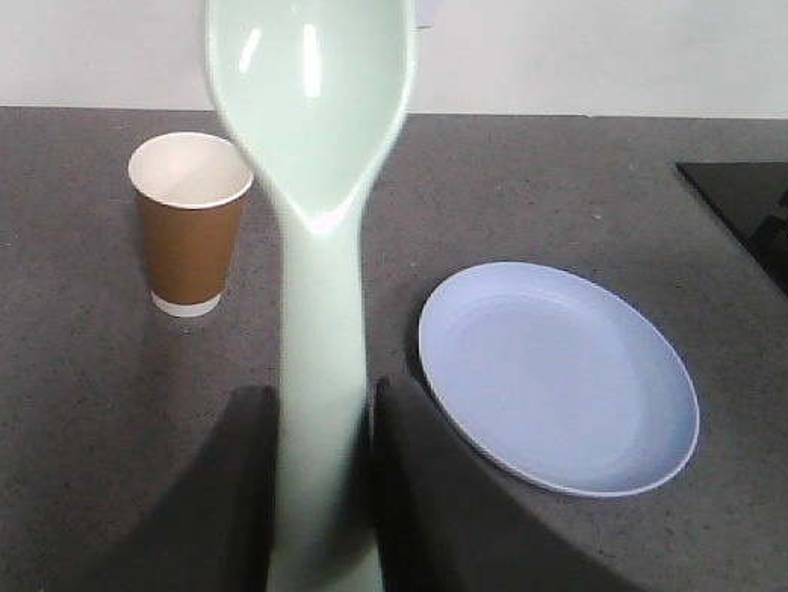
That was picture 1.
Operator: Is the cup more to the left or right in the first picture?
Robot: Left.
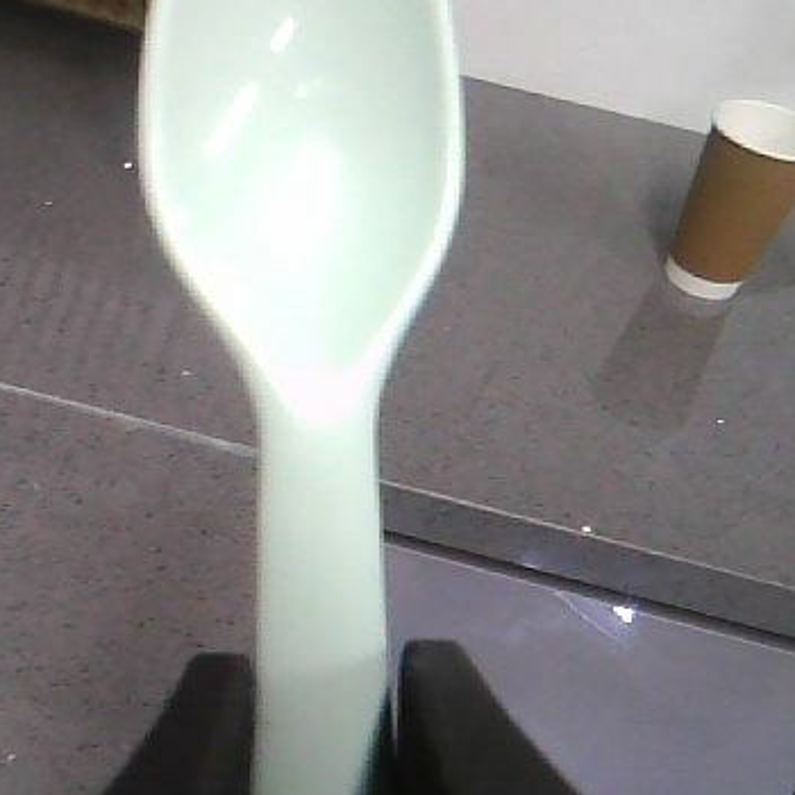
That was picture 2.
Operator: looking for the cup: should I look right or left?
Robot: Right.
